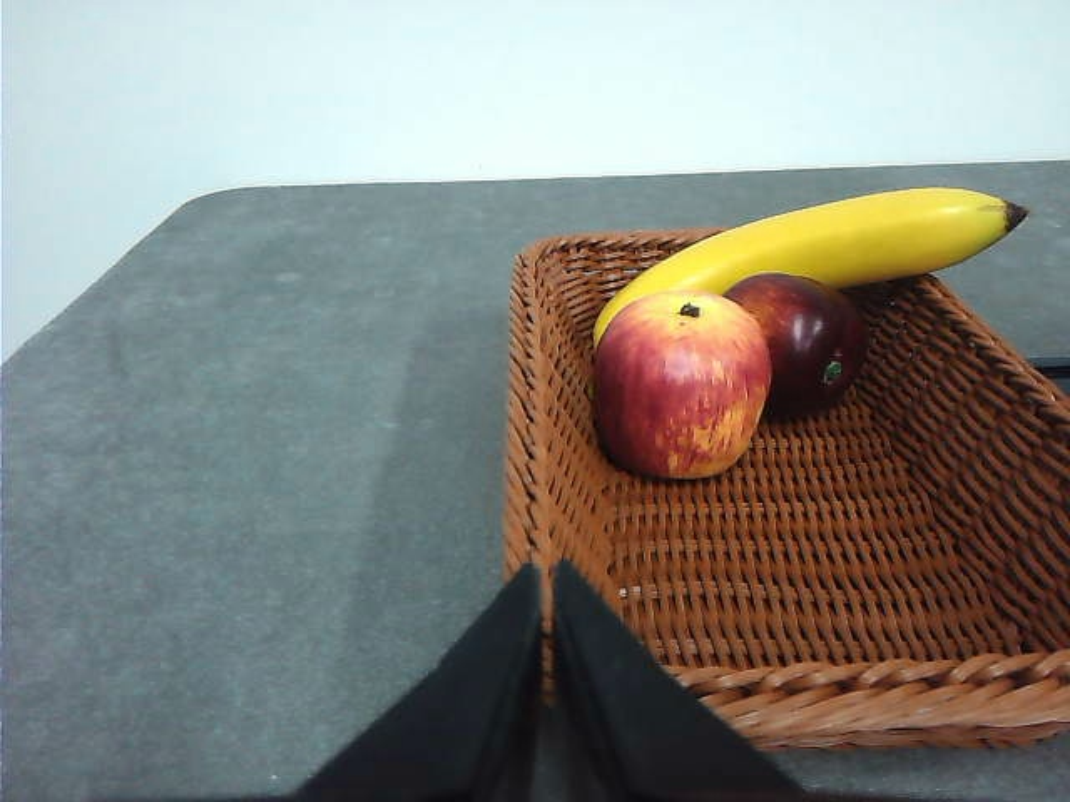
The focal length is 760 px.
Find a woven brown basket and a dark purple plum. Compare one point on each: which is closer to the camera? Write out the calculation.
Woven brown basket: pixel (803, 552), depth ≈ 28.4 cm
Dark purple plum: pixel (806, 341), depth ≈ 32.2 cm
Comparison: 28.4 < 32.2
Closer: woven brown basket
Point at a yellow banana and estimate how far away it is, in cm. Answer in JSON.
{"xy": [821, 244], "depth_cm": 34.9}
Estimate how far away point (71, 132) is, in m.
0.66
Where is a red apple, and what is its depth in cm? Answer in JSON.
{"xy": [679, 386], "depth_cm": 27.8}
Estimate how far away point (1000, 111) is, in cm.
69.8
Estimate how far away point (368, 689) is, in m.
0.25
